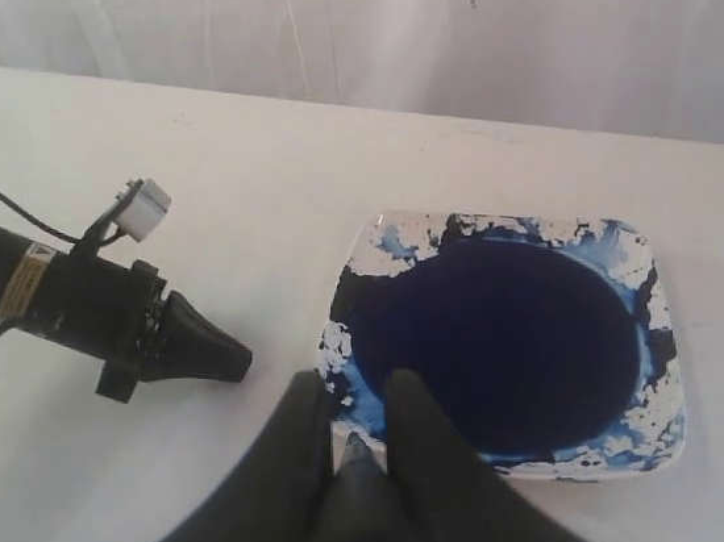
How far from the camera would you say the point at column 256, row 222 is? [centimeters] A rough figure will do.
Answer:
62 centimeters
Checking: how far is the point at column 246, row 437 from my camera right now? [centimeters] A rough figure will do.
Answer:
44 centimeters
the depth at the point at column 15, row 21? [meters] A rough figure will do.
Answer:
1.03 meters
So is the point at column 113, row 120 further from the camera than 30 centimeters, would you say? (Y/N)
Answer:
Y
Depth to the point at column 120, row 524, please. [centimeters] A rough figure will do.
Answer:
41 centimeters
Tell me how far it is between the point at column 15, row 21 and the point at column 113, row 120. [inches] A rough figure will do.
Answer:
16 inches
